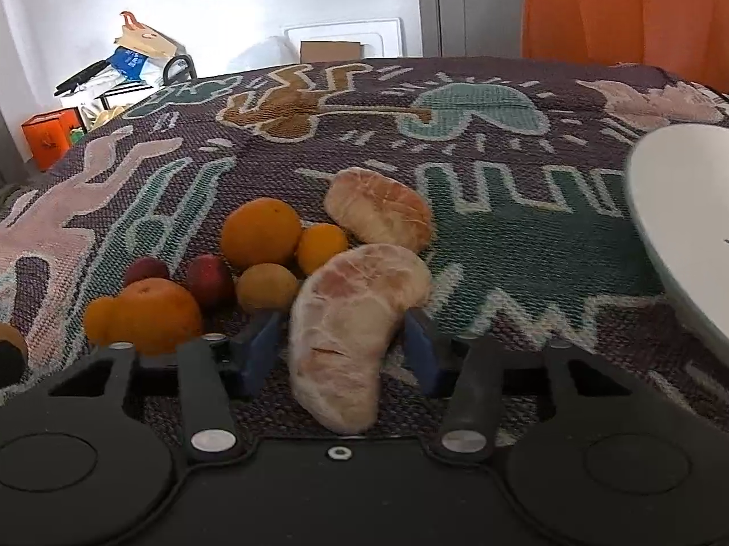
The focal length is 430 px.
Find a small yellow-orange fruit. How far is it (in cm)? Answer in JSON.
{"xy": [323, 239], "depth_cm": 19.1}
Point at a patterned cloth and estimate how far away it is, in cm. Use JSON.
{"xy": [517, 152], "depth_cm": 26.1}
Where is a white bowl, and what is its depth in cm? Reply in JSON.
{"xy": [704, 188], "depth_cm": 18.2}
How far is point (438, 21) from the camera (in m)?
1.459
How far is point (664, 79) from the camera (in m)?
0.343
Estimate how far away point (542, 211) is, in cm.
20.8
